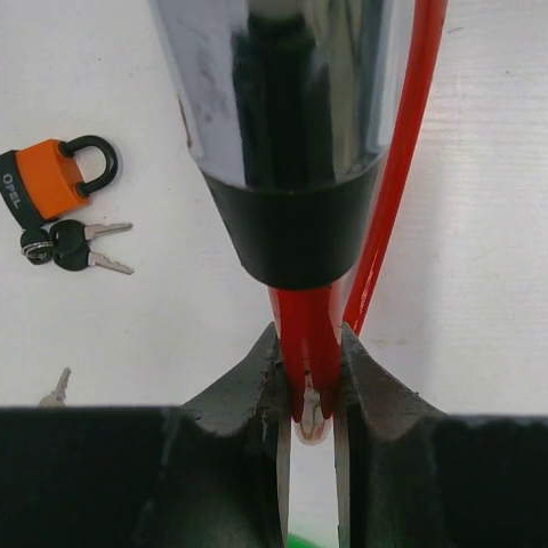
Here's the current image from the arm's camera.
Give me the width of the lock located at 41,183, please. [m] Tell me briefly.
My estimate is 0.042 m.
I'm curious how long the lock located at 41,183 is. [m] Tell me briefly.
Somewhere around 0.073 m.
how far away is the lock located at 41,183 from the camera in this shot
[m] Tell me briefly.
Roughly 0.263 m.
